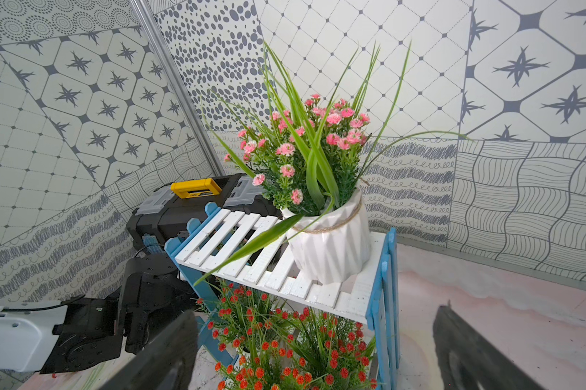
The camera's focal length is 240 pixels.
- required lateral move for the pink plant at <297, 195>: left
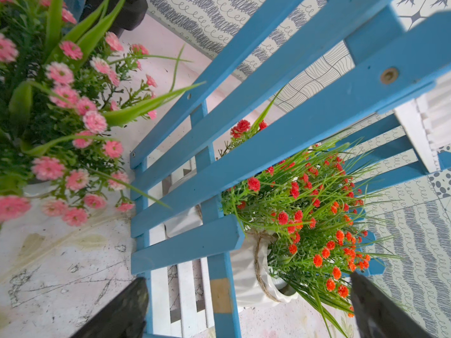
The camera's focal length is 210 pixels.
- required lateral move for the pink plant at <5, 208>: left
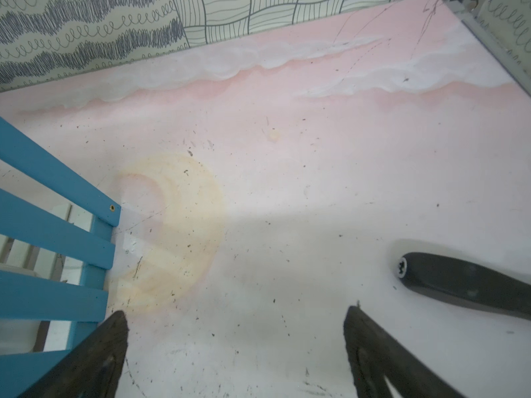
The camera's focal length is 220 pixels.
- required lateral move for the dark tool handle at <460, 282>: right
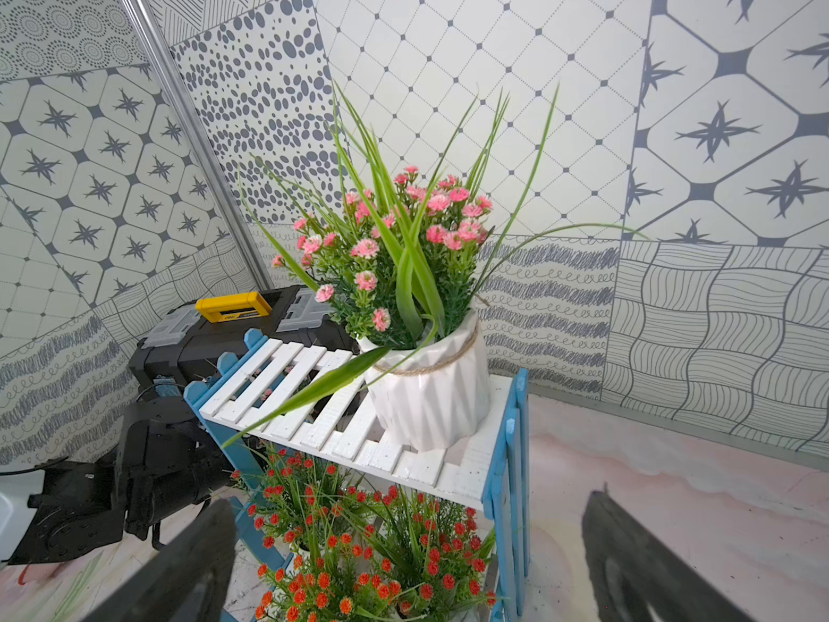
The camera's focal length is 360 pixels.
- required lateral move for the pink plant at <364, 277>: left
